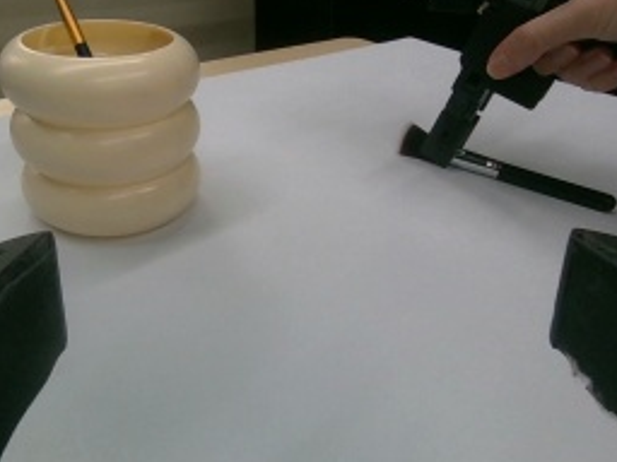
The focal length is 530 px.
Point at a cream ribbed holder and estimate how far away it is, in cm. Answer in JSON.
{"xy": [104, 116], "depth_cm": 24.8}
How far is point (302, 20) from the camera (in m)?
1.54
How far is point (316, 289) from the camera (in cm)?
26.5
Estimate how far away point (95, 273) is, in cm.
26.7
